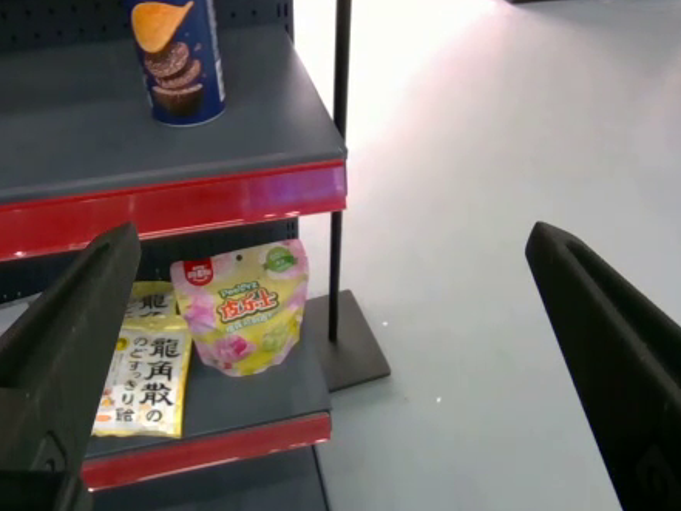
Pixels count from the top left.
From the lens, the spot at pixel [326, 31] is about 268cm away.
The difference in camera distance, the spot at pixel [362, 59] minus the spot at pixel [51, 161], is 223cm.
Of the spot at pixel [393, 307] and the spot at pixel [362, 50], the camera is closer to the spot at pixel [393, 307].
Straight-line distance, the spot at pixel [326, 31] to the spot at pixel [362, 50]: 21cm.
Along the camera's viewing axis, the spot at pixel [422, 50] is 271cm out.
